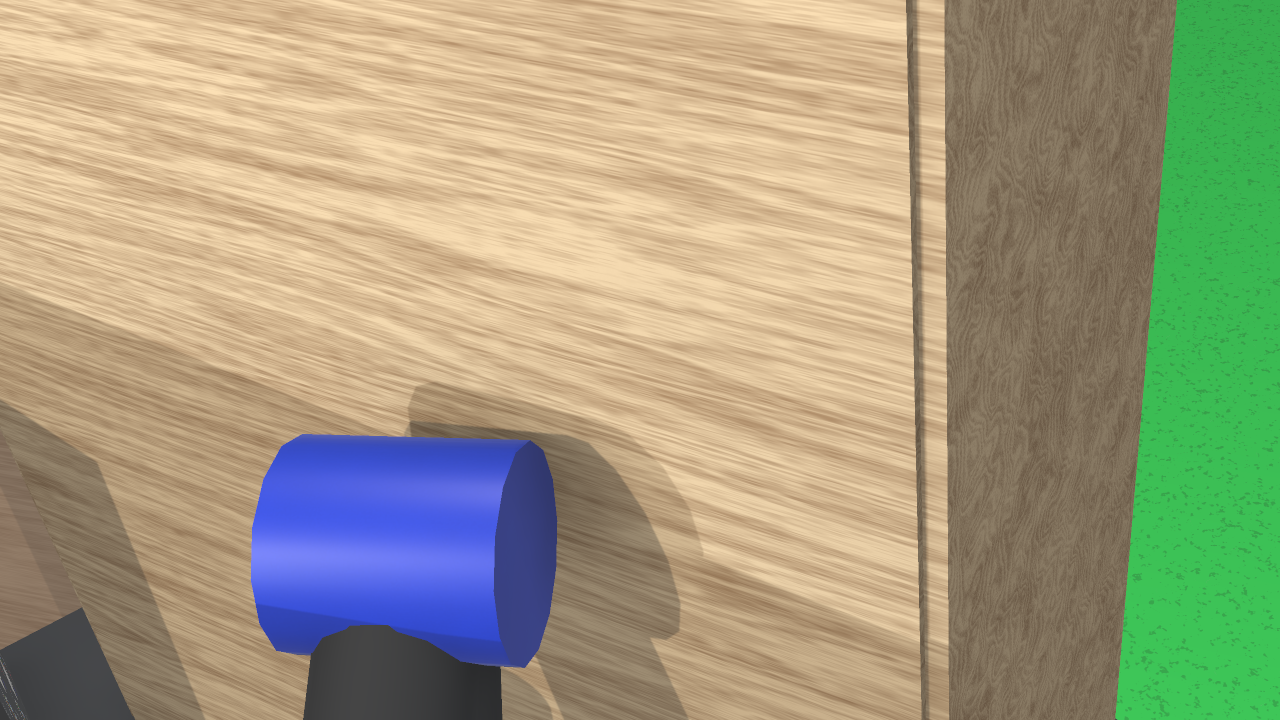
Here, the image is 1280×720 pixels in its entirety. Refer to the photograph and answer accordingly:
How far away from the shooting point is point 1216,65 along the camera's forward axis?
9.248 feet

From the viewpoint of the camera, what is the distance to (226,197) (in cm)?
56.4

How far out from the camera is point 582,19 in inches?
17.00

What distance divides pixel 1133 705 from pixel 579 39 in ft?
4.878

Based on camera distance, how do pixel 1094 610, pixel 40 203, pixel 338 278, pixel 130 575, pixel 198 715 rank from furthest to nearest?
pixel 198 715 → pixel 130 575 → pixel 1094 610 → pixel 40 203 → pixel 338 278

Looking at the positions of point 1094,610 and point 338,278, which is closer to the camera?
point 338,278

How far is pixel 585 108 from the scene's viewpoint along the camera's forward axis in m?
0.450

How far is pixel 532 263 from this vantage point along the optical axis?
1.638 ft

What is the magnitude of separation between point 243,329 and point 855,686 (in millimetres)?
260

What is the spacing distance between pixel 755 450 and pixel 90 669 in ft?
1.916

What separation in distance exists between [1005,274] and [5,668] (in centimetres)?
66.7

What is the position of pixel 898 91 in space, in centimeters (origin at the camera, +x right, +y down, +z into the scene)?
(6.2, -6.5, 39.2)

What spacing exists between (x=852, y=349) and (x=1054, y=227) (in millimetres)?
91

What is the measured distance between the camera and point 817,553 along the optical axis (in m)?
0.507

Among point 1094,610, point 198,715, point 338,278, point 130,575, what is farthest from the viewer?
point 198,715

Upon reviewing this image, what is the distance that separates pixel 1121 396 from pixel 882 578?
18.2 centimetres

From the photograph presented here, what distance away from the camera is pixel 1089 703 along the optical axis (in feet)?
2.362

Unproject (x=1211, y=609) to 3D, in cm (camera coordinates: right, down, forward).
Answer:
(64.6, 28.2, 183.6)

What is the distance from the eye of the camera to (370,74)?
489 mm

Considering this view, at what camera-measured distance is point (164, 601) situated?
78.5cm

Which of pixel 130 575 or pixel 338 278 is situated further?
pixel 130 575

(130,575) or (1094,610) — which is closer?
(1094,610)

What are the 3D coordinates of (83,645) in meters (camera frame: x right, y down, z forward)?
(-0.326, 0.167, 0.952)
